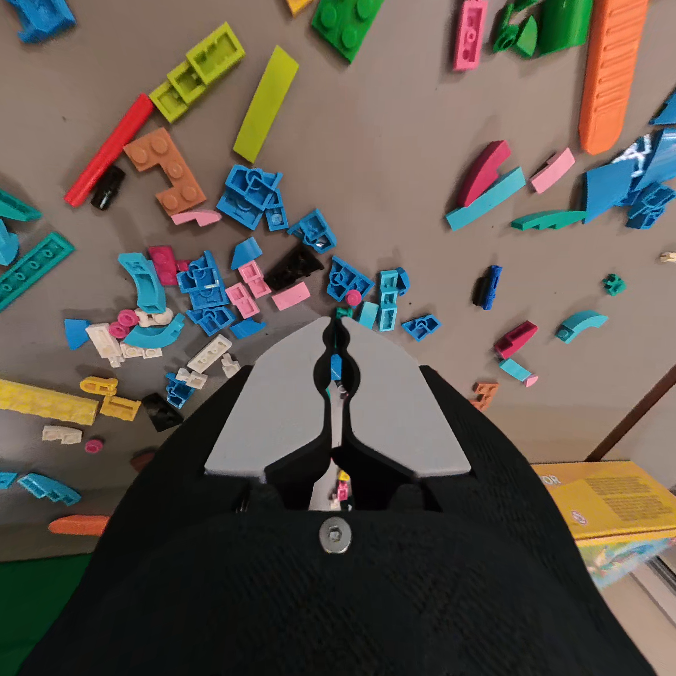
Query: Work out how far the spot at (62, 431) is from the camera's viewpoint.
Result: 6.0 inches
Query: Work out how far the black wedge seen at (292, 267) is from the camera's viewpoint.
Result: 5.1 inches
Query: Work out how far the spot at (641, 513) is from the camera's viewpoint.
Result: 9.1 inches
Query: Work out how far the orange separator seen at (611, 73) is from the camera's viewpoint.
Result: 4.2 inches
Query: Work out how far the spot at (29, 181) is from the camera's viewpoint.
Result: 4.0 inches
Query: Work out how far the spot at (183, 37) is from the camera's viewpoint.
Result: 3.5 inches
